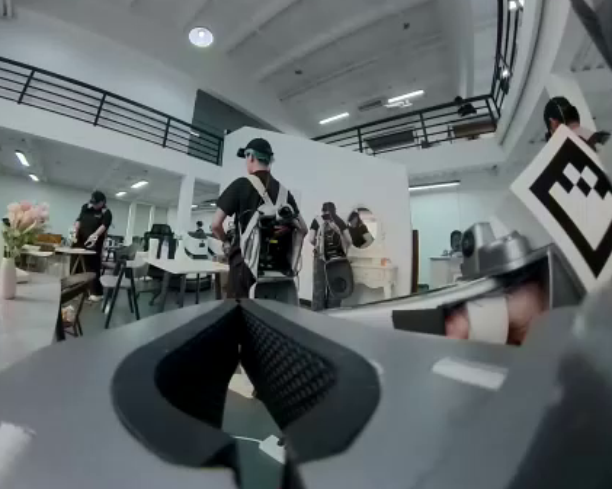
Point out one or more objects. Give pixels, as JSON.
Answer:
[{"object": "small pale narrow-necked vase", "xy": [7, 277]}]

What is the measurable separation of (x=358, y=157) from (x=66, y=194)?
7.663 meters

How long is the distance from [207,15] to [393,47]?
4866mm

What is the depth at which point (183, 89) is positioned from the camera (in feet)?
12.470

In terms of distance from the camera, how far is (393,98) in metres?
6.397

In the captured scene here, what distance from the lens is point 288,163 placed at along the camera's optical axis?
12.343 ft

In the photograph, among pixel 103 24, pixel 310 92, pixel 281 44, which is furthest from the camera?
pixel 310 92

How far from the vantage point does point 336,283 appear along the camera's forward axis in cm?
306.4

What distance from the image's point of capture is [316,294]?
9.820 feet

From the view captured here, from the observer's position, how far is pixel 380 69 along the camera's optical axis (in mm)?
5300

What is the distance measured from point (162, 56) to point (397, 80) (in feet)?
22.415

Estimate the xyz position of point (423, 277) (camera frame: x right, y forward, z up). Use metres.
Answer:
(2.744, 5.213, -0.815)

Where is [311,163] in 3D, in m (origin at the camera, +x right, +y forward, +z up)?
(0.136, 3.532, 1.324)

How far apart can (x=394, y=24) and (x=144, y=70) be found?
6.088m

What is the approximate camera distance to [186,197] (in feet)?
13.726

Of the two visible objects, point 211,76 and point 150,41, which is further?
point 211,76

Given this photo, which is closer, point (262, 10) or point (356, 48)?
point (262, 10)

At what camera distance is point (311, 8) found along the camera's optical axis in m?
3.278
